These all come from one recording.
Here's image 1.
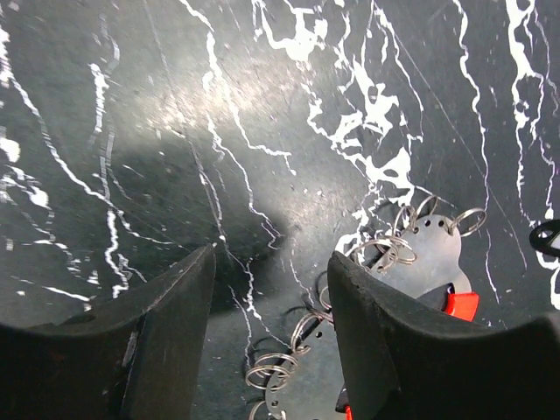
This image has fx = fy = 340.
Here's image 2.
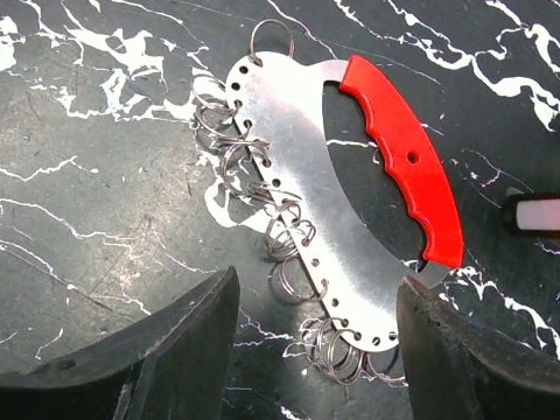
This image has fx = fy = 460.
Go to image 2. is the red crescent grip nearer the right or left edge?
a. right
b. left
a
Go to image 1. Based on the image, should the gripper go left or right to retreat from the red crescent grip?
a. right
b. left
b
